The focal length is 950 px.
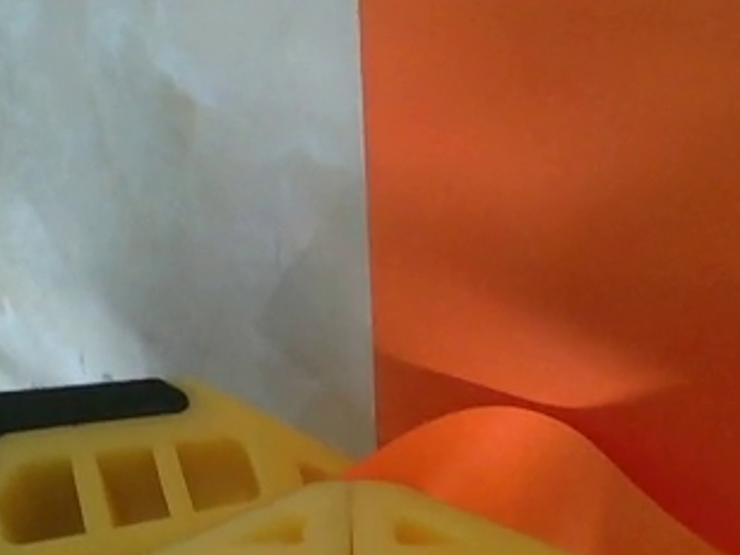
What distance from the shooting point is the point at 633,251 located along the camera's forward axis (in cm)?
10.7

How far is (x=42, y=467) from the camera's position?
12.0cm

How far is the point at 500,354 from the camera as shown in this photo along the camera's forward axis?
0.411ft

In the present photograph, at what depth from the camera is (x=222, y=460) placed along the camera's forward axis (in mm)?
132

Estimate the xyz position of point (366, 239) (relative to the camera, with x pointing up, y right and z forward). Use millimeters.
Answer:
(6, -1, 136)

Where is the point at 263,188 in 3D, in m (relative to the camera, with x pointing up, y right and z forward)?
(0.014, -0.017, 0.149)

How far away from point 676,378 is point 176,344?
0.334ft

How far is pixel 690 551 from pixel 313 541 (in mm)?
53

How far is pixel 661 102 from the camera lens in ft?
0.324

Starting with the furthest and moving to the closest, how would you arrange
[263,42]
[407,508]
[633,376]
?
[263,42] > [633,376] > [407,508]

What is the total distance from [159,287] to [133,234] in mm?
11

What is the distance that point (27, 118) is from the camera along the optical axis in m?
0.198

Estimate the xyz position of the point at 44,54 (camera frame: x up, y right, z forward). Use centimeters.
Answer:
(4.5, -6.5, 18.4)

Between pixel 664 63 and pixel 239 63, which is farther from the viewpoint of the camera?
pixel 239 63

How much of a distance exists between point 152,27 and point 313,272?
0.168ft

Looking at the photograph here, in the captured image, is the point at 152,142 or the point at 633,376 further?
the point at 152,142

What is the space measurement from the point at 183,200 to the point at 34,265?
6.7 centimetres

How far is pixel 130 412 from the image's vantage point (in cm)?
13.1

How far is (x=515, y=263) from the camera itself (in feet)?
0.390

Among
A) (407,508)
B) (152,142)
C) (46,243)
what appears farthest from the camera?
(46,243)

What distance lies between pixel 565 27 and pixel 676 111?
0.016 metres

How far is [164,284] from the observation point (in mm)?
178

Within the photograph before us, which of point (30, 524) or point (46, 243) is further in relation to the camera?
point (46, 243)
